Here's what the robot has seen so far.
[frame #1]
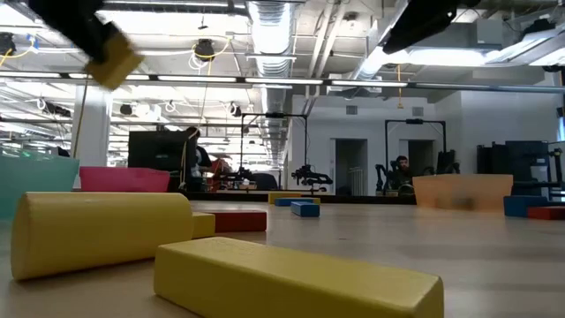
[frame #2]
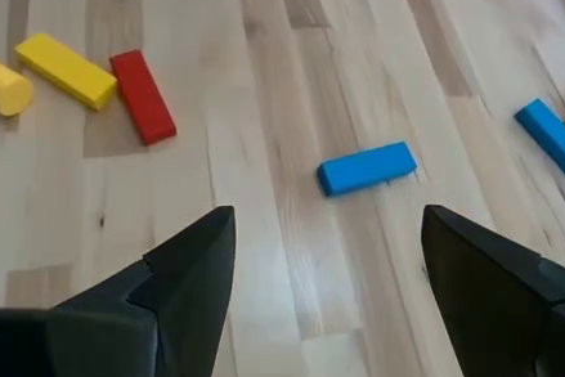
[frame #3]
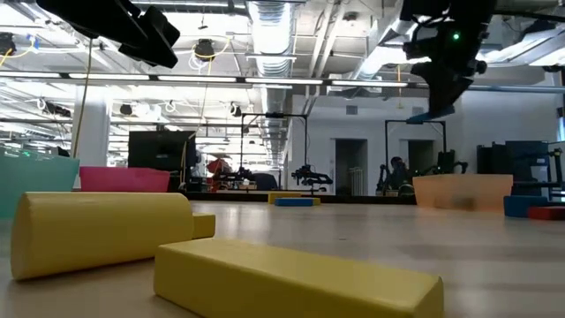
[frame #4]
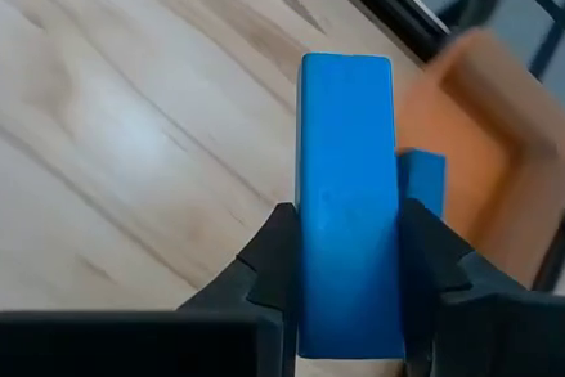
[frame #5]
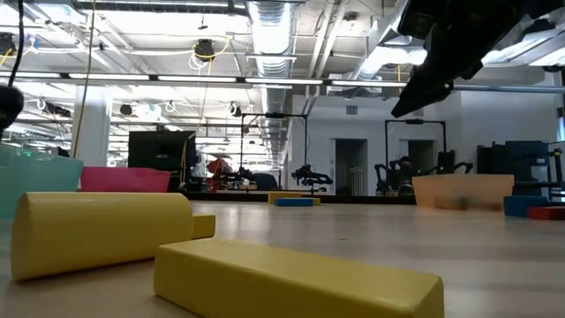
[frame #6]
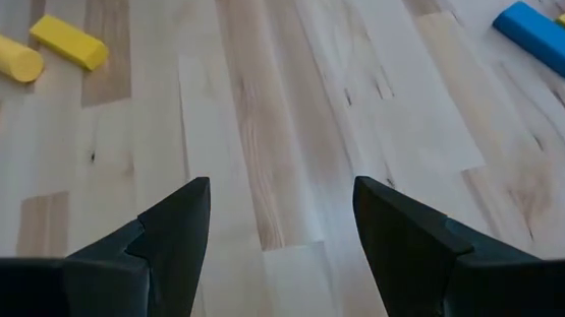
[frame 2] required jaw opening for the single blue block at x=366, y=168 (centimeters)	2.8
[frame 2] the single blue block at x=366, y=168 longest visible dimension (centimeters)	7.9
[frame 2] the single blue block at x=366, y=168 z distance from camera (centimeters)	32.1
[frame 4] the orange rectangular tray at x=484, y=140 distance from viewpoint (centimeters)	35.1
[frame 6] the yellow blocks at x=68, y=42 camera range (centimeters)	30.0
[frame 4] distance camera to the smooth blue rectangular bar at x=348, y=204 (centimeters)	9.7
